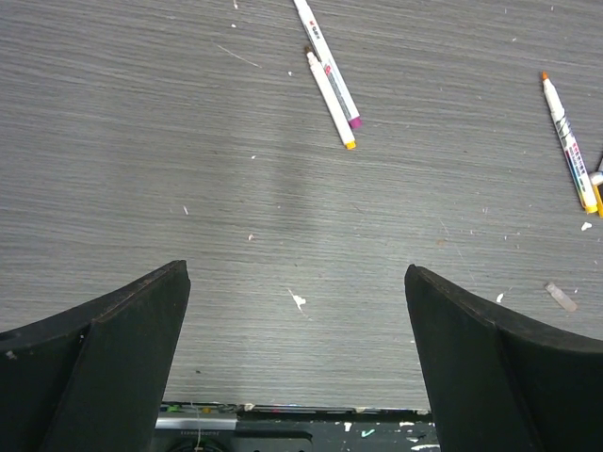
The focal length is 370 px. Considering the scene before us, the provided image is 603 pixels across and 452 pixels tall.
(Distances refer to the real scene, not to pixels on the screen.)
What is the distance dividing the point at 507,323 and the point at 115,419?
9.8 cm

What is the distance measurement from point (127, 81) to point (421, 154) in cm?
24.5

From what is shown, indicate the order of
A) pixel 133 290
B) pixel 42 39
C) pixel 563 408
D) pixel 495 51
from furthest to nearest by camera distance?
pixel 495 51 > pixel 42 39 > pixel 133 290 > pixel 563 408

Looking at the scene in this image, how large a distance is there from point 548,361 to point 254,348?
28.4 cm

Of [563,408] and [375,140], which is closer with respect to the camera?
[563,408]

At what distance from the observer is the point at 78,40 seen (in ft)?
0.898

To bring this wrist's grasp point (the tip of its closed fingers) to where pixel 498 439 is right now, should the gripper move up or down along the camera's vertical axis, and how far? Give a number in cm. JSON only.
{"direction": "down", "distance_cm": 3.0}

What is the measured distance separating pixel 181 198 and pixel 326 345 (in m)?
0.178

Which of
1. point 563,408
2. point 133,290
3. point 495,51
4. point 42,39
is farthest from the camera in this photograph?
point 495,51

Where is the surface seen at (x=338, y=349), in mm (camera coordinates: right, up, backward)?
(33, -110, -331)

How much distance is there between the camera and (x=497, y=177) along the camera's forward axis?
0.328 metres

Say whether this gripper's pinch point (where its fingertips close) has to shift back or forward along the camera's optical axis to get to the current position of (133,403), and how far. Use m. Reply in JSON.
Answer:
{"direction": "back", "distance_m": 0.050}

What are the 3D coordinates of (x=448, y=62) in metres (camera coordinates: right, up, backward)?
(0.124, 0.139, -0.309)

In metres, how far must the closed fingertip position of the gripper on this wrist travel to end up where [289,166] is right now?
0.169

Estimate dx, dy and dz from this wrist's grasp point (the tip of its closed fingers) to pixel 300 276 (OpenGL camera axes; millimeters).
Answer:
(1, -25, -168)

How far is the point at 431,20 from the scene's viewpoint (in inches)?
11.93

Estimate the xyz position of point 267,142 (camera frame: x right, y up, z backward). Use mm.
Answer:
(-28, 69, -300)

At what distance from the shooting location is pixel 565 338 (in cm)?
7.5

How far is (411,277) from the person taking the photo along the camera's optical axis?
0.464 feet

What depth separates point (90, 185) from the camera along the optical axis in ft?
0.945

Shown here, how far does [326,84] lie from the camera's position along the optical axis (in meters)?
0.293

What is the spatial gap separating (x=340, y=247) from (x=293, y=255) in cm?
4.1

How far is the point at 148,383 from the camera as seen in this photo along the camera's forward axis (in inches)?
4.33

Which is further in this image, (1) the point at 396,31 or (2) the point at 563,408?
(1) the point at 396,31

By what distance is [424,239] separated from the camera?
1.074ft

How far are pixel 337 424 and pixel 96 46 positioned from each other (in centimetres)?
37.6
